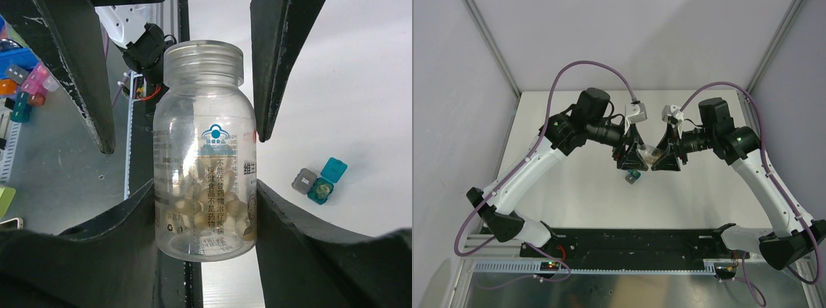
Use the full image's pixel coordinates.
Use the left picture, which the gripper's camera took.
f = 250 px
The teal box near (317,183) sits 0.414m from the camera.
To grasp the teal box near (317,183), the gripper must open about 0.028m.
